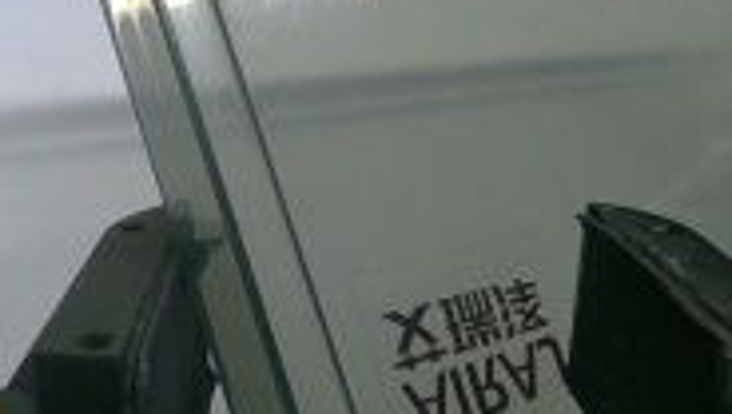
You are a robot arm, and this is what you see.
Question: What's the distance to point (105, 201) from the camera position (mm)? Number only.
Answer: 146

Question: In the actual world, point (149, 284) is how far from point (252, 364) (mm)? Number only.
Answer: 15

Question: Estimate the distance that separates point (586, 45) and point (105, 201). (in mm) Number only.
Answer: 96

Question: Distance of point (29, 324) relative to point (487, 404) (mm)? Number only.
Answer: 69

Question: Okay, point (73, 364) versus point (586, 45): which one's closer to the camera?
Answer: point (73, 364)

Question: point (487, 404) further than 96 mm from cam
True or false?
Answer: true

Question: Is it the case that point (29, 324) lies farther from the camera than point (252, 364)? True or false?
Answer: true

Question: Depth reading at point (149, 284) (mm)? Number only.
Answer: 82

